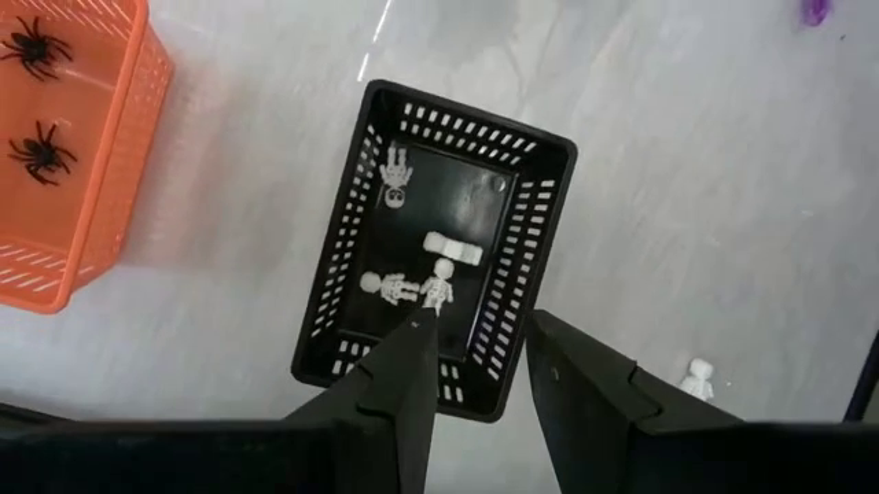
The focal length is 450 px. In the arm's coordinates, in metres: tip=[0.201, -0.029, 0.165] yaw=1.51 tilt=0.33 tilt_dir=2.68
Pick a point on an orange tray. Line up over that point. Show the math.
Orange tray: at (65, 218)
Spot straight below the gripper: (425, 271)
Gap right in the image ≈ -0.201 m
Gap up in the image ≈ 0.033 m
Image right, in the arm's axes = (cos(yaw), sin(yaw)) = (cos(1.51), sin(1.51)) = (0.061, 0.998)
Image up, in the arm's axes = (-sin(yaw), cos(yaw)) = (-0.998, 0.061)
Move = gap right × image right + gap up × image up = -0.201 × (0.061, 0.998) + 0.033 × (-0.998, 0.061) = (-0.045, -0.199) m
New position = tip + move = (0.201, -0.029) + (-0.045, -0.199) = (0.156, -0.228) m
Length of the move = √((-0.045)² + (-0.199)²) = 0.204 m
Lined up already (within 0.02 m)? 0.204 ≥ 0.02, so no
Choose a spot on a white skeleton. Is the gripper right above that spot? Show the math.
White skeleton: at (398, 290)
Spot straight below the gripper: (425, 271)
Gap right in the image ≈ -0.016 m
Gap up in the image ≈ -0.010 m
Image right, in the arm's axes = (cos(yaw), sin(yaw)) = (cos(1.51), sin(1.51)) = (0.061, 0.998)
Image up, in the arm's axes = (-sin(yaw), cos(yaw)) = (-0.998, 0.061)
Move = gap right × image right + gap up × image up = -0.016 × (0.061, 0.998) + (-0.010) × (-0.998, 0.061) = (0.009, -0.017) m
New position = tip + move = (0.201, -0.029) + (0.009, -0.017) = (0.210, -0.046) m
Length of the move = √(0.009² + (-0.017)²) = 0.019 m
Lined up (within 0.02 m)? 0.019 < 0.02, so yes
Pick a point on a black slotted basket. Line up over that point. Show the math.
Black slotted basket: at (469, 146)
Spot straight below the gripper: (425, 271)
Gap right in the image ≈ 0.026 m
Gap up in the image ≈ 0.075 m
Image right, in the arm's axes = (cos(yaw), sin(yaw)) = (cos(1.51), sin(1.51)) = (0.061, 0.998)
Image up, in the arm's axes = (-sin(yaw), cos(yaw)) = (-0.998, 0.061)
Move = gap right × image right + gap up × image up = 0.026 × (0.061, 0.998) + 0.075 × (-0.998, 0.061) = (-0.073, 0.031) m
New position = tip + move = (0.201, -0.029) + (-0.073, 0.031) = (0.128, 0.002) m
Length of the move = √((-0.073)² + 0.031²) = 0.079 m
Lined up already (within 0.02 m)? 0.079 ≥ 0.02, so no
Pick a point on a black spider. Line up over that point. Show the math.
Black spider: at (35, 45)
Spot straight below the gripper: (425, 271)
Gap right in the image ≈ -0.208 m
Gap up in the image ≈ 0.125 m
Image right, in the arm's axes = (cos(yaw), sin(yaw)) = (cos(1.51), sin(1.51)) = (0.061, 0.998)
Image up, in the arm's axes = (-sin(yaw), cos(yaw)) = (-0.998, 0.061)
Move = gap right × image right + gap up × image up = -0.208 × (0.061, 0.998) + 0.125 × (-0.998, 0.061) = (-0.137, -0.200) m
New position = tip + move = (0.201, -0.029) + (-0.137, -0.200) = (0.064, -0.229) m
Length of the move = √((-0.137)² + (-0.200)²) = 0.242 m
Lined up already (within 0.02 m)? 0.242 ≥ 0.02, so no
